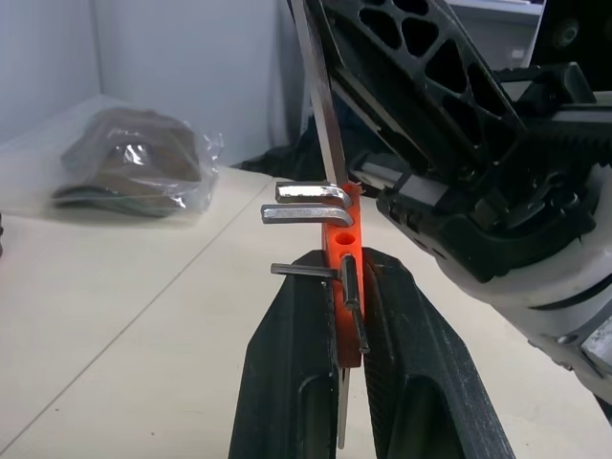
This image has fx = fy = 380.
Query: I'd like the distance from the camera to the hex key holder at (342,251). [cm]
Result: 8.2 centimeters.
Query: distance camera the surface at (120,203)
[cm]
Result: 46.1 centimeters.
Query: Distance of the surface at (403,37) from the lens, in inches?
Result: 3.1 inches.
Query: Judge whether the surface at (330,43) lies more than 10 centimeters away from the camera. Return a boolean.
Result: False
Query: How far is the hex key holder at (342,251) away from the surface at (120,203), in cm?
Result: 44.9 centimeters.
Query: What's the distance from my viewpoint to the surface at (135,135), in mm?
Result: 504 millimeters.
